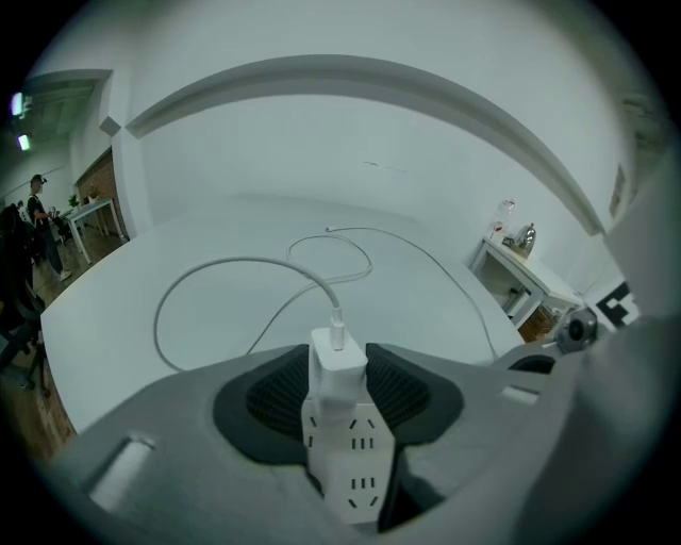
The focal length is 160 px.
camera range to the point at [265, 269] = 262 mm
the point at [398, 135] behind the charger at [338, 373] (depth) = 589 mm
camera range to the point at [285, 207] = 620 mm
3D distance between the point at [383, 365] and the charger at [338, 373] = 25 mm
